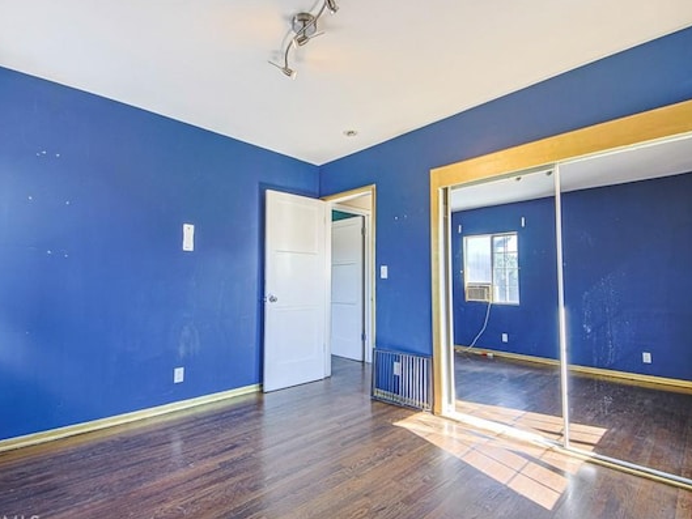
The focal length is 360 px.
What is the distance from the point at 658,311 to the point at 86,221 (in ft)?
18.2

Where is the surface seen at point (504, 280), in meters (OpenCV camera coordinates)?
(2.05, 0.27, 4.66)

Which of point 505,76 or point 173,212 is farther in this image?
point 173,212

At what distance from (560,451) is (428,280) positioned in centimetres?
162

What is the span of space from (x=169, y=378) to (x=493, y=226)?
13.2ft

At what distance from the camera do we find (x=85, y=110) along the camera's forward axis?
2.86m

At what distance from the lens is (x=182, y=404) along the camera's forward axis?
11.0 ft

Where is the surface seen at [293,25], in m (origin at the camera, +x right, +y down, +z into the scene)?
(-0.31, -1.39, 2.10)

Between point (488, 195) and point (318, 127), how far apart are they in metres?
2.05

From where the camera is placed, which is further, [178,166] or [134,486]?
[178,166]

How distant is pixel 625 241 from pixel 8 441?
587 centimetres

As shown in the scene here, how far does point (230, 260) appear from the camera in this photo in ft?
12.3

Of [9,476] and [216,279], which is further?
[216,279]

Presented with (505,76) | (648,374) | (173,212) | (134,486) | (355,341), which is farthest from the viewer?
(355,341)

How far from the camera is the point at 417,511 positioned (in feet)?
6.14

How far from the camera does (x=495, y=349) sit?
5.04m

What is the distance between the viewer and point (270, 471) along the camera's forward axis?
7.39ft

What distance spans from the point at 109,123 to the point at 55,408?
2309 millimetres

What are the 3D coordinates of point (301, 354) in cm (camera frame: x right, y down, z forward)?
(-52, 111, 417)

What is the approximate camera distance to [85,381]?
9.22 feet

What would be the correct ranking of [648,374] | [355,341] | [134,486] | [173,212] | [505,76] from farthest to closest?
[355,341] → [648,374] → [173,212] → [505,76] → [134,486]

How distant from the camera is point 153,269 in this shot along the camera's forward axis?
3.20 m

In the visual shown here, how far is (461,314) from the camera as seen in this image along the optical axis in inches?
172
